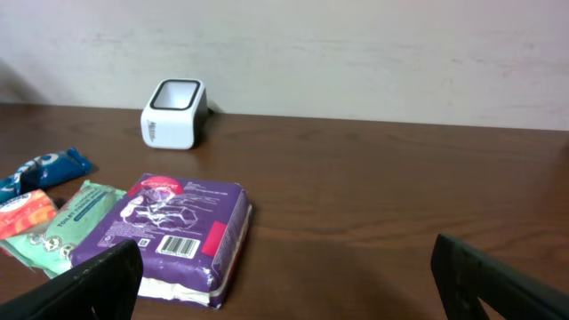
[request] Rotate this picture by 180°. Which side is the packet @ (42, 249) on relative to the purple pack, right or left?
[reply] right
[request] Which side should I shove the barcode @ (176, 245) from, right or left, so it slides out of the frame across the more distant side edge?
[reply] left
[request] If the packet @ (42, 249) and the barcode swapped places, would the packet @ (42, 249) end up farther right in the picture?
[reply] yes
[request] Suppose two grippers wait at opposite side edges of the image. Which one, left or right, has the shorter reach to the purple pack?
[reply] left
